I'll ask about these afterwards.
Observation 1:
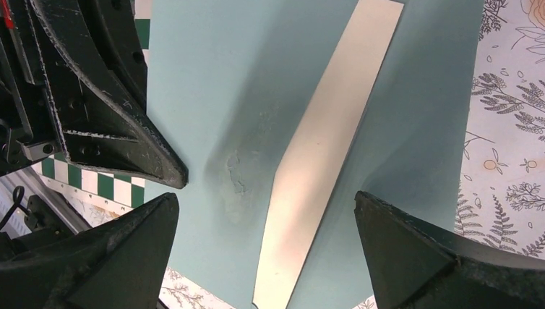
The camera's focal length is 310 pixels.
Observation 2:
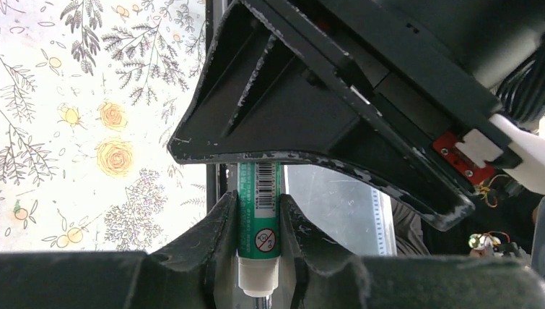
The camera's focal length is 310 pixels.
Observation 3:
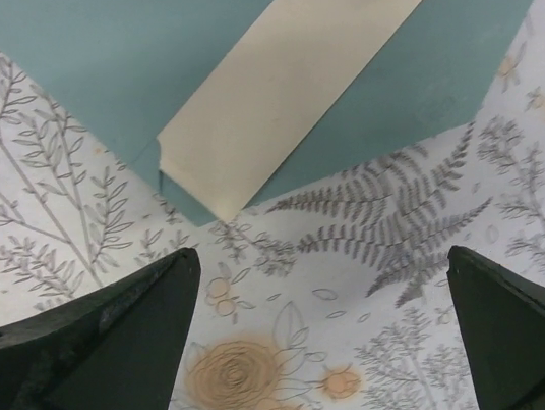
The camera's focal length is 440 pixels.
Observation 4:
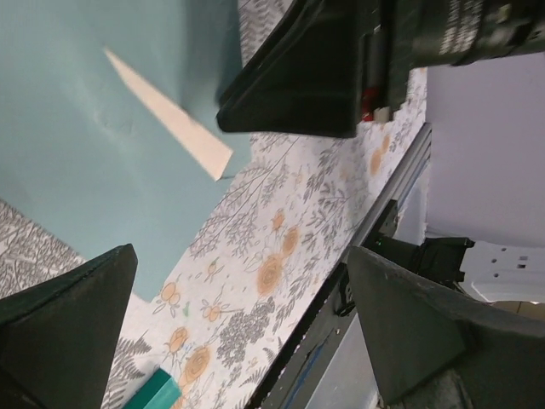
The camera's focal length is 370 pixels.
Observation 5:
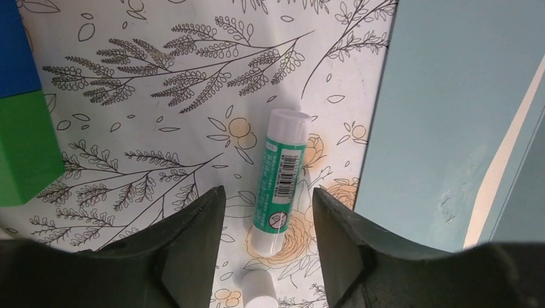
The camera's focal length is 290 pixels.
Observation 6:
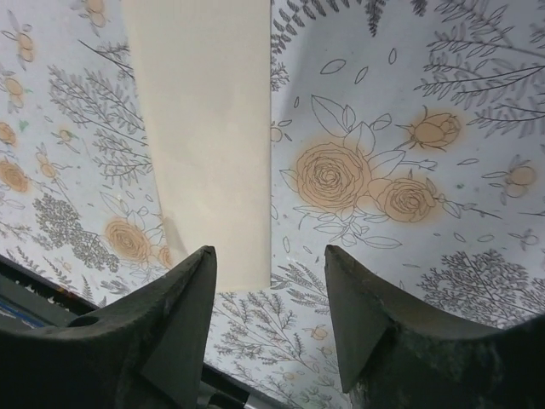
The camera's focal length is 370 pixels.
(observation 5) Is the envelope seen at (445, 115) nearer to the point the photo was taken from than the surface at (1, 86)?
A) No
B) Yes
A
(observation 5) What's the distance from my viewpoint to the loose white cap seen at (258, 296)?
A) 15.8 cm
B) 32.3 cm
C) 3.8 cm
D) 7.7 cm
A
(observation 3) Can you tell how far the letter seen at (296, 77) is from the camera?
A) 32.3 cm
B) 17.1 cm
B
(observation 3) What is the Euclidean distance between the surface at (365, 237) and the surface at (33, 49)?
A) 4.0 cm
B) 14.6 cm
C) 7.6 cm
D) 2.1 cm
B
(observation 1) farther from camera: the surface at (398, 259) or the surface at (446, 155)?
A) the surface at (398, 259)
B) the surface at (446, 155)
B
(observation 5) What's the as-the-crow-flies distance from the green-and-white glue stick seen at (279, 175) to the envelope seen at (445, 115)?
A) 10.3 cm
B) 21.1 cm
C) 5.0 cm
A
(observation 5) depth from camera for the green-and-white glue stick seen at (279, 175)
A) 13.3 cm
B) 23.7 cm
A
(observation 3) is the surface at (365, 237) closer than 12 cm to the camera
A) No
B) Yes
A
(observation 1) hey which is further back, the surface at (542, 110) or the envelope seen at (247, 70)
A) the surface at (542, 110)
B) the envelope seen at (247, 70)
A
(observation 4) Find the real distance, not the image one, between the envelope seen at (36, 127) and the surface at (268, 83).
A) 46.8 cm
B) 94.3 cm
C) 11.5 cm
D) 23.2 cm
C
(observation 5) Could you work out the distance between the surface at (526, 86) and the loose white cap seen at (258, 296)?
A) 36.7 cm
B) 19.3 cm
B
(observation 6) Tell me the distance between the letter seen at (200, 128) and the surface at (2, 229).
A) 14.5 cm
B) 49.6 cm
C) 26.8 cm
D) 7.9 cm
C
